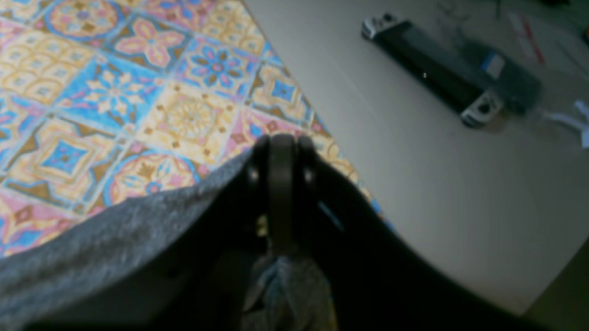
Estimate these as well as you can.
Work out how far point [568, 82] is from the camera's viewpoint.
About 535 mm
Camera distance of point [379, 9]?
About 496 mm
does point [440, 87] sit closer to the lens than point [543, 270] does
Nope
is the camera less than 500 mm away from point [270, 119]
Yep
what is distance between point [440, 87] and point [270, 119]
About 260 mm
Point [189, 95] vs point [95, 156]: is the first one nearer the camera?
Nope
Between point [543, 270] and point [189, 95], how far is it?
About 456 mm
